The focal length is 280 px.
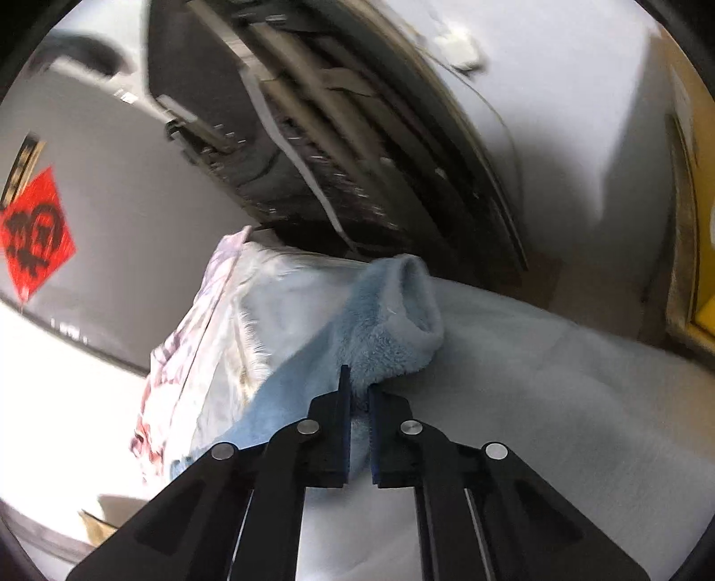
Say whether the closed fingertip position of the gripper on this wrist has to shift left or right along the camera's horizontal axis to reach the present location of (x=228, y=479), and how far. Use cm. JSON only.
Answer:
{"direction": "left", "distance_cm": 3.4}

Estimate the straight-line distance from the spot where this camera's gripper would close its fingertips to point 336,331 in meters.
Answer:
0.028

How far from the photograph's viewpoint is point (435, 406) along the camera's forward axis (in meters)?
0.125

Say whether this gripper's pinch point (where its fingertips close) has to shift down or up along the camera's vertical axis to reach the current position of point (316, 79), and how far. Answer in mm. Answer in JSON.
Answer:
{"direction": "up", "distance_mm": 242}

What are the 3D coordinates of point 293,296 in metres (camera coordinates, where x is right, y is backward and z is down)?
(-0.063, -0.261, -0.007)

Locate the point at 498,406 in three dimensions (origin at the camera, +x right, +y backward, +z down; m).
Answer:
(0.063, -0.106, 0.045)

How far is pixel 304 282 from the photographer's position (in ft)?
0.839

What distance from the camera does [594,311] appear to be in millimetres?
416

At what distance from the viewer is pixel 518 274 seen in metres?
0.529

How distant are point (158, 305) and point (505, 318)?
3.117 feet

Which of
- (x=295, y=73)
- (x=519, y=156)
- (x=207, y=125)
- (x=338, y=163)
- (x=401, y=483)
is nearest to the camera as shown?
(x=401, y=483)

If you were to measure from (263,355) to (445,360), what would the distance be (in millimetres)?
194

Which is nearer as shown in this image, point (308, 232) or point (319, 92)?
point (319, 92)

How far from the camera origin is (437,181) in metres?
0.308

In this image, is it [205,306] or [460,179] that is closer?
[460,179]

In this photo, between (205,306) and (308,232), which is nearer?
(205,306)

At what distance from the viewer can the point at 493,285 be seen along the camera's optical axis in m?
0.502

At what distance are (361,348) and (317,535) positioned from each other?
5.34 inches

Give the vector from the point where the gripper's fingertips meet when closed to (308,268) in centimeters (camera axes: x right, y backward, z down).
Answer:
(-5.0, -13.6, -7.2)

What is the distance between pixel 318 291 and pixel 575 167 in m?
0.410

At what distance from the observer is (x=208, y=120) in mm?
483

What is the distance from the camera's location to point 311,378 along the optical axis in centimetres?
14.1

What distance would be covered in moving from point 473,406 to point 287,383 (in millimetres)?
100

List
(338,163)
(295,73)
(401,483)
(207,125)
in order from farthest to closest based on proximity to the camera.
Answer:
(207,125), (338,163), (295,73), (401,483)

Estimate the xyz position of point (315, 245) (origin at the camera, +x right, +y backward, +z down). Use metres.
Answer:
(-0.107, -0.666, -0.146)

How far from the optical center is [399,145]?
0.258m

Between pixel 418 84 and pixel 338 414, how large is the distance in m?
0.323
